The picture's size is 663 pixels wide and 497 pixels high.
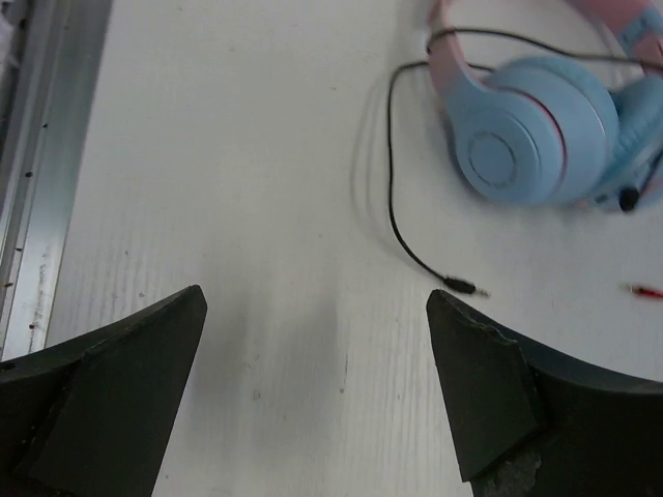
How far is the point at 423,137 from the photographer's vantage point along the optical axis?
26.5 cm

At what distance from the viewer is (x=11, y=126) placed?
0.675ft

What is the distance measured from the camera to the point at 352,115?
0.837 feet

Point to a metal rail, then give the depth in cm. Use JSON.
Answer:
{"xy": [41, 155], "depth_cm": 20.8}

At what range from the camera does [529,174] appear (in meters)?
0.22

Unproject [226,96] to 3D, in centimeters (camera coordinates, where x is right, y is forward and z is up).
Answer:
(-6.2, 23.7, 9.3)

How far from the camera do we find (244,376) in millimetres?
217

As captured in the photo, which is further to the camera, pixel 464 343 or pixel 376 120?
pixel 376 120

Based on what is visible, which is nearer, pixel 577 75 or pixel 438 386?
pixel 577 75

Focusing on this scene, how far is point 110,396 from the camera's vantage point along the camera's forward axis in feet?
0.29

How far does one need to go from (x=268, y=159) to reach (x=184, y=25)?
0.09 m

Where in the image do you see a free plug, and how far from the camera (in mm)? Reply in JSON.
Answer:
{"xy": [463, 287], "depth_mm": 256}

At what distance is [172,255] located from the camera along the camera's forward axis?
217 millimetres

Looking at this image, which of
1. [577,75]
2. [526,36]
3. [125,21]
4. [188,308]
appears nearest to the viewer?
[188,308]

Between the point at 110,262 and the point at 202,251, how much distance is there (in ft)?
0.15

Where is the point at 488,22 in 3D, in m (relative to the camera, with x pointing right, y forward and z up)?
(0.114, 0.292, 0.169)

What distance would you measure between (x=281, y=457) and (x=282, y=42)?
0.796 feet

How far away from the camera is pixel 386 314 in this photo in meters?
0.24

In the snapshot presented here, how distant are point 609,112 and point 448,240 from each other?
10.8cm
